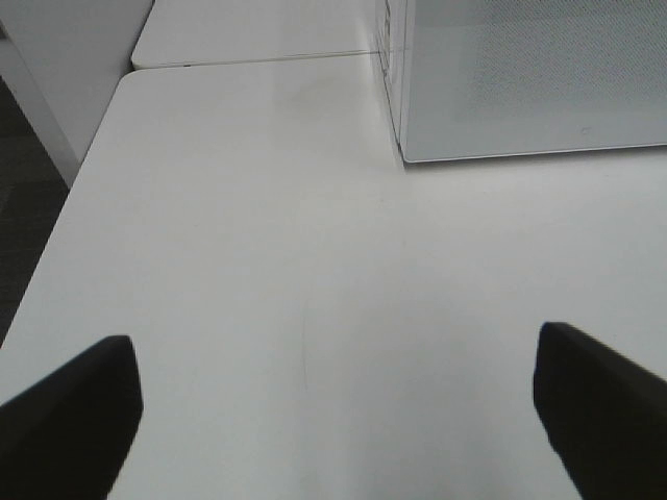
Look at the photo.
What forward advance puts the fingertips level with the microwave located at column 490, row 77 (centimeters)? 35.7 centimeters
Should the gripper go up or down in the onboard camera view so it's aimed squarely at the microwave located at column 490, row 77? up
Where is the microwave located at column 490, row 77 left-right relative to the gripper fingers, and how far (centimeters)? right: 14.1 centimeters
